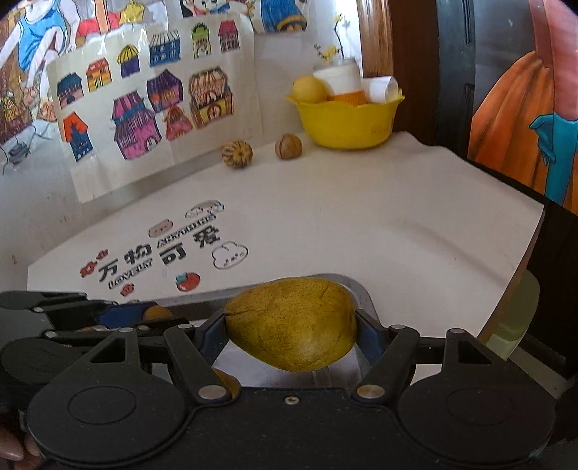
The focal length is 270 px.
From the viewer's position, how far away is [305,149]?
0.474 m

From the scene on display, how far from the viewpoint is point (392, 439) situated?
0.041m

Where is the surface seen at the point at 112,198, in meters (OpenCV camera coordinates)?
(-0.312, -0.090, 0.393)

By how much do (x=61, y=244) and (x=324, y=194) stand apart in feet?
1.516

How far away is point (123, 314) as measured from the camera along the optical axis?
170mm

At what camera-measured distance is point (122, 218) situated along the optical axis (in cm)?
38.7

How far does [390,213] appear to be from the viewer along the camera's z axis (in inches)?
12.22

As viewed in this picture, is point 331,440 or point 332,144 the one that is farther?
point 332,144

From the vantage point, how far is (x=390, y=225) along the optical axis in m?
0.294

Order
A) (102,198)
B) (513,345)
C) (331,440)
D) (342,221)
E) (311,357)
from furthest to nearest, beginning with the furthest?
(513,345) → (102,198) → (342,221) → (311,357) → (331,440)

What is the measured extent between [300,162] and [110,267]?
1.104 ft

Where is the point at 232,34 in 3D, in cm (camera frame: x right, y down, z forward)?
(-10.4, -37.7, 35.4)

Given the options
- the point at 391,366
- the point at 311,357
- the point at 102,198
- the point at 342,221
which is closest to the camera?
the point at 391,366

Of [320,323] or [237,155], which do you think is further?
[237,155]

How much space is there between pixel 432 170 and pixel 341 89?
0.654ft

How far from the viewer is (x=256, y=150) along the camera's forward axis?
19.82 inches

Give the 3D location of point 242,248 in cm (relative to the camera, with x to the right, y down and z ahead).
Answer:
(-5.4, -0.2, 29.7)

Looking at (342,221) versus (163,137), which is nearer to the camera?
(342,221)

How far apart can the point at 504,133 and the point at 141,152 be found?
78.5 centimetres

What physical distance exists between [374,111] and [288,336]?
1.271 feet

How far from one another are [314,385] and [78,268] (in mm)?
358

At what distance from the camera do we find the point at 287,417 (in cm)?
4.9

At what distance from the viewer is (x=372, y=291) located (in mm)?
230
